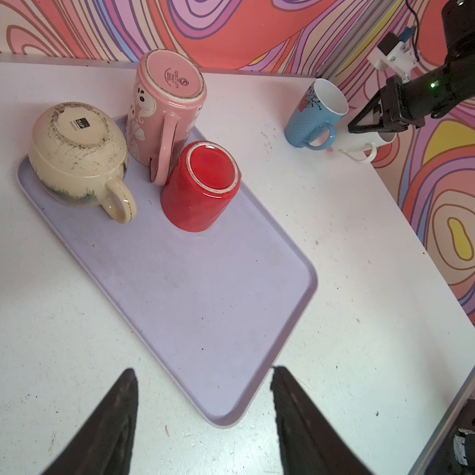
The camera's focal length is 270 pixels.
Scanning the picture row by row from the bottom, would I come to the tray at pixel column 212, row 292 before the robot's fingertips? No
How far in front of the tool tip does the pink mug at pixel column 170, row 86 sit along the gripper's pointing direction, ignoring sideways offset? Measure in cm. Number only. 29
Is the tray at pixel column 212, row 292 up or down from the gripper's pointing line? down
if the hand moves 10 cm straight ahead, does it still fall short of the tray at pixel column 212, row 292 Yes
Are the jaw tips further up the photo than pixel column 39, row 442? Yes
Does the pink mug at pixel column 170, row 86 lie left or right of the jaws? left
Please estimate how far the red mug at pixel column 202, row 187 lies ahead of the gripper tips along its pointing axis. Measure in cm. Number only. 24
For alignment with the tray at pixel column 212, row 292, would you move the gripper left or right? right
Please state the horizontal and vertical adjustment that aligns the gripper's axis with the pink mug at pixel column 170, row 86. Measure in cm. 4 left, 9 up
